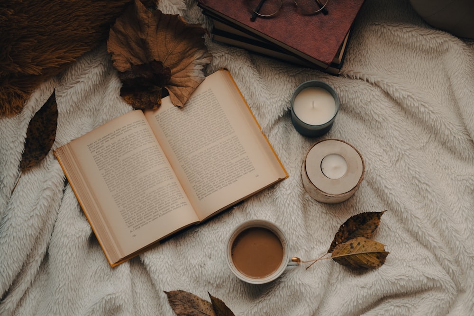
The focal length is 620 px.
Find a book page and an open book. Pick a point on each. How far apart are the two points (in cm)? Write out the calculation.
Book page: at (128, 185), depth ≈ 83.2 cm
Open book: at (168, 166), depth ≈ 84.0 cm
Gap in the image plane ≈ 6.0 cm
Depth gap = 84.0 - 83.2 = 0.8 cm
Straight-line distance = √(gap in the image plane² + depth gap²) = √(6.0² + 0.8²) = 6.1 cm
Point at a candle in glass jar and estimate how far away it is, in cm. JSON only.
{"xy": [314, 108], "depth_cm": 82.5}
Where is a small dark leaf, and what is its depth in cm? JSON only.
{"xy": [40, 134], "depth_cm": 83.9}
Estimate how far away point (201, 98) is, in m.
0.862
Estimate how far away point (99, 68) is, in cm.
86.9
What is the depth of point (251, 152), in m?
0.848
